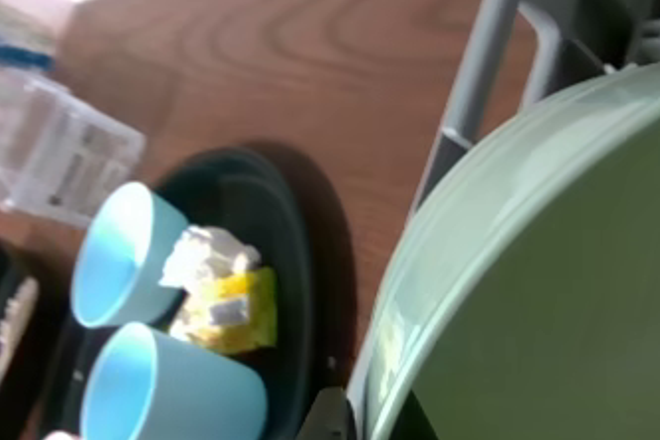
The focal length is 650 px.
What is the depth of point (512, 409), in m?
0.14
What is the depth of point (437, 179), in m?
0.22
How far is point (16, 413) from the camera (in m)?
0.63
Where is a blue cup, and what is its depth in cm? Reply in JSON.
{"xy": [171, 397], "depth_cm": 33.0}
